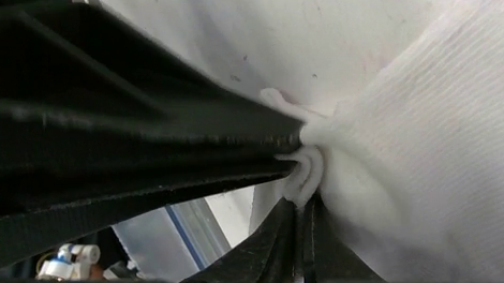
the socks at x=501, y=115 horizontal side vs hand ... right
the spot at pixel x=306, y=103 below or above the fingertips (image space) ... above
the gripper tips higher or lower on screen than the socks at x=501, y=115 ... lower
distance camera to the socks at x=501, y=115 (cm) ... 8.4
